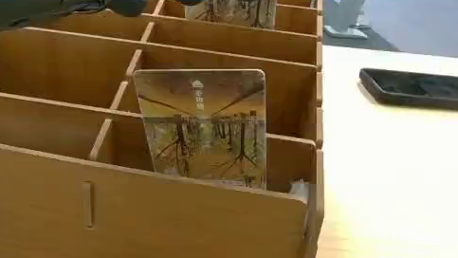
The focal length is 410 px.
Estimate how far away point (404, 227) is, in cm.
25.0
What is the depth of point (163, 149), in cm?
18.4
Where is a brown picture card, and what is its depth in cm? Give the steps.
Pixel: (203, 123)
Opposite edges: (144, 129), (265, 129)
Apparent size = 265 - 144 = 121 px
Actual size ≈ 5.1 cm
Distance from the camera = focal length × actual size / apparent size = 410 × 5.1 / 121 = 17.3 cm
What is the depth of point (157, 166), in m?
0.19
